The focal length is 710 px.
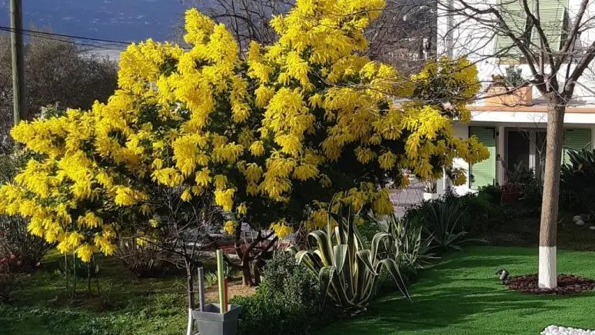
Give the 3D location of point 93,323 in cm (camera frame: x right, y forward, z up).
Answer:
(-257, 896, -196)

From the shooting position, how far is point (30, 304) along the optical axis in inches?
405

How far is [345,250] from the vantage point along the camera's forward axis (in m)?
8.34

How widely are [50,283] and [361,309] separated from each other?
5633 mm

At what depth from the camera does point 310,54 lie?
367 inches

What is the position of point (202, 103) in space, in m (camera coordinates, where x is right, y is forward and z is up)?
(-1.15, 8.63, 0.78)

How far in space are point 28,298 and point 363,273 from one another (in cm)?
532

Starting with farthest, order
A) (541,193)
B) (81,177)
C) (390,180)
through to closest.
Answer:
(541,193), (390,180), (81,177)

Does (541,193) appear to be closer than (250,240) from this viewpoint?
No

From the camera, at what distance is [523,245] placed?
42.4 ft

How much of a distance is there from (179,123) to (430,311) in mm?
3816

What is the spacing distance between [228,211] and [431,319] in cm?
297

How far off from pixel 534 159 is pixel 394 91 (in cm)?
1286

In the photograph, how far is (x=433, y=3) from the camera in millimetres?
8579

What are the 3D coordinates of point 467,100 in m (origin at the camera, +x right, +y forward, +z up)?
(2.11, 8.77, 0.83)

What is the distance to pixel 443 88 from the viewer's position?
980 cm

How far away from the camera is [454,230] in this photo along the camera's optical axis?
12956 mm

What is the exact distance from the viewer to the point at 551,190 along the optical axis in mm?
8541

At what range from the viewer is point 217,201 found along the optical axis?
317 inches

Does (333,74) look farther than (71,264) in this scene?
No

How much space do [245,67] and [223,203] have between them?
2.44 metres

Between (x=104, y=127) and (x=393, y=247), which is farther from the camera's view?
(x=393, y=247)

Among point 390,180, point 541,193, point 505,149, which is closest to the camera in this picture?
point 390,180
